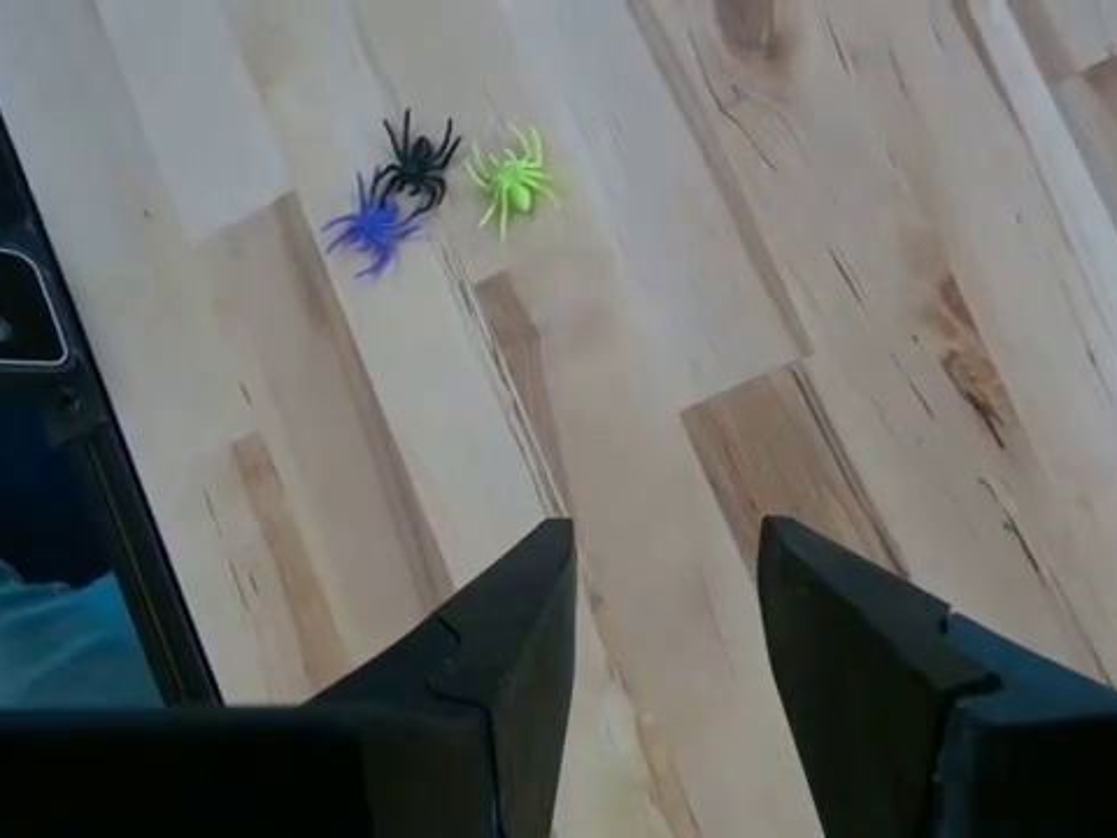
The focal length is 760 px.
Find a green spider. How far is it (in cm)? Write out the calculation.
Location: (510, 178)
Endpoints: (482, 188), (542, 171)
Apparent size = sqrt((542 - 482)^2 + (188 - 171)^2) = 62 px
Real size ≈ 2.0 cm
Depth = focal length * real size / apparent size = 760 * 2.0 / 62 = 24.5 cm
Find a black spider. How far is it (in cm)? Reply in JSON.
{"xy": [422, 159], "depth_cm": 24.6}
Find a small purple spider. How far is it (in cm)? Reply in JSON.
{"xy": [375, 229], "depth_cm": 25.0}
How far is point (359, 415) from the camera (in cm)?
25.1
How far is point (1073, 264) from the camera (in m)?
0.212
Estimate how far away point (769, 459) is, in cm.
22.8
